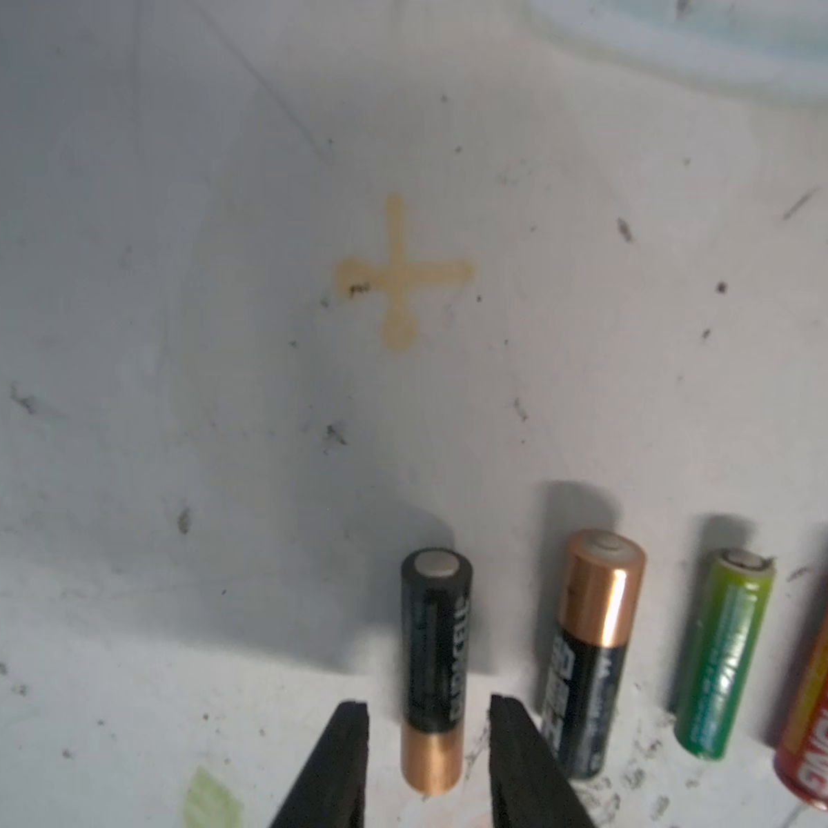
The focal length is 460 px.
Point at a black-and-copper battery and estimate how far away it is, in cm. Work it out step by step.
Location: (432, 666)
Edge pixels: (405, 672), (466, 672)
Size in the image = 466 - 405 = 61 px
Actual size ≈ 1.2 cm
Distance = focal length * actual size / size in the image = 460 * 1.2 / 61 = 9.0 cm
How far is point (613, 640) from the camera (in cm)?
8.7
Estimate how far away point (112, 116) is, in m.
0.076
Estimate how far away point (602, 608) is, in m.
0.085
